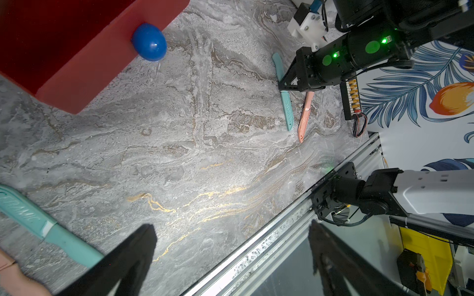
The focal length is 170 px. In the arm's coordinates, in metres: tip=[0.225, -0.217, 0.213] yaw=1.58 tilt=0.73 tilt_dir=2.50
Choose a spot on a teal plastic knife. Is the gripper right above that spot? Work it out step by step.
Teal plastic knife: pixel (79, 250)
Going straight down, the gripper lands at: (174, 183)
Offset right in the picture ≈ -0.115 m
Offset up in the picture ≈ -0.072 m
Picture right, in the arm's axes = (cos(yaw), sin(yaw)) = (cos(1.58), sin(1.58)) = (-0.009, 1.000)
Picture up, in the arm's axes = (-sin(yaw), cos(yaw)) = (-1.000, -0.009)
Move = offset right * picture right + offset up * picture up = -0.115 * (-0.009, 1.000) + (-0.072) * (-1.000, -0.009) = (0.073, -0.114) m
Target = tip + move = (0.225, -0.217) + (0.073, -0.114) = (0.298, -0.331) m
Length of the move = sqrt(0.073^2 + (-0.114)^2) = 0.135 m
Lined up (within 0.02 m)? 0.135 >= 0.02, so no
